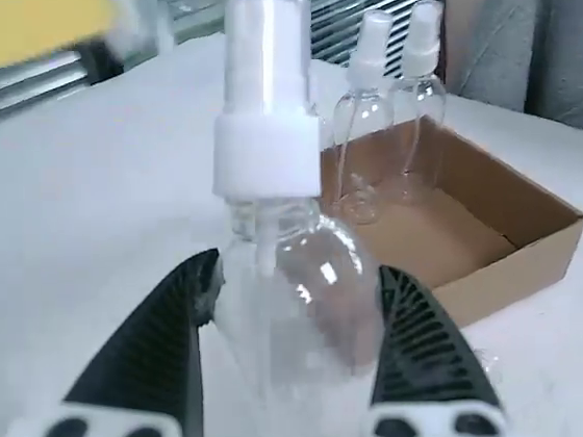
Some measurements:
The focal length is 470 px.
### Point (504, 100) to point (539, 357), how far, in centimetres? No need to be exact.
29 cm

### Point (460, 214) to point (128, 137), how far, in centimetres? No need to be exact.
37 cm

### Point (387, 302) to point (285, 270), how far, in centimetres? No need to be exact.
3 cm

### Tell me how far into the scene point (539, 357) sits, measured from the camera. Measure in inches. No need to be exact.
10 in

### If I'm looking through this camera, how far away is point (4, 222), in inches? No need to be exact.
17 in

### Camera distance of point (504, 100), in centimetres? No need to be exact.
47 cm

